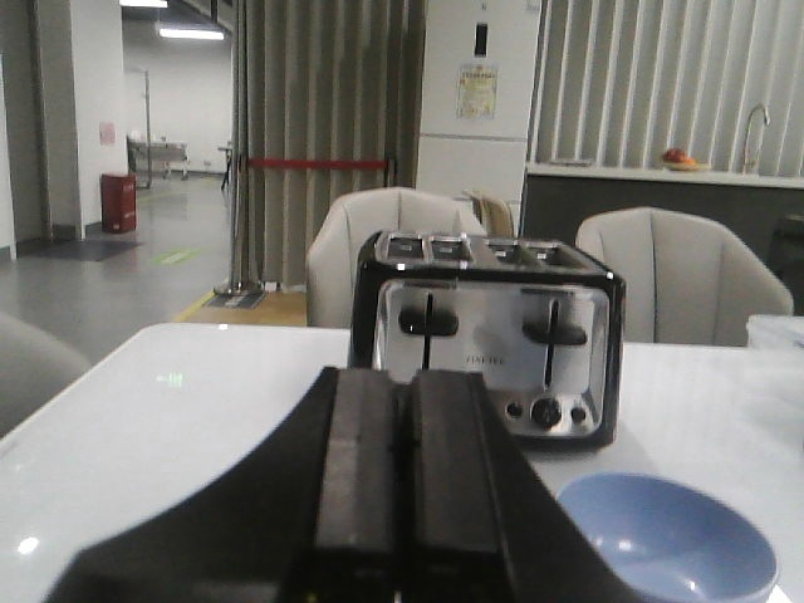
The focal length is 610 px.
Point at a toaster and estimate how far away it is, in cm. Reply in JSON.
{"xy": [523, 313], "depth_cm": 57.2}
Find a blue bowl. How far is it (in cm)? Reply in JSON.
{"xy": [680, 547], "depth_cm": 43.9}
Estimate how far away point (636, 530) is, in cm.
45.2
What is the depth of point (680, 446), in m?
0.633
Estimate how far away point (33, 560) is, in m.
0.413
